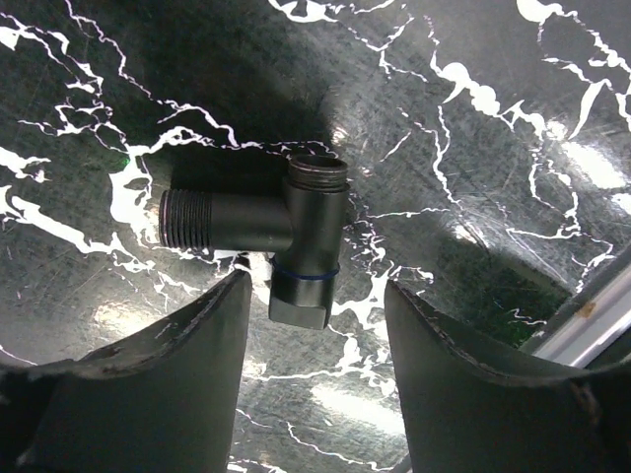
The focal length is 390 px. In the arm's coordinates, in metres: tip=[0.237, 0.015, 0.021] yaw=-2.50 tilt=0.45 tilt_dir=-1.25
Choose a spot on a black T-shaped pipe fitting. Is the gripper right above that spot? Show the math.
Black T-shaped pipe fitting: at (307, 227)
Where the gripper would land: (314, 290)
Offset right in the picture ≈ -0.004 m
Offset up in the picture ≈ 0.030 m
Picture right, in the arm's axes = (cos(yaw), sin(yaw)) = (cos(-2.50), sin(-2.50)) = (-0.801, -0.598)
Picture up, in the arm's axes = (-sin(yaw), cos(yaw)) = (0.598, -0.801)
Move = offset right · picture right + offset up · picture up = -0.004 · (-0.801, -0.598) + 0.030 · (0.598, -0.801) = (0.021, -0.022) m
New position = tip + move = (0.237, 0.015) + (0.021, -0.022) = (0.258, -0.007) m
Length of the move = √(0.021² + (-0.022)²) = 0.030 m
Lined up (within 0.02 m)? 0.030 ≥ 0.02, so no
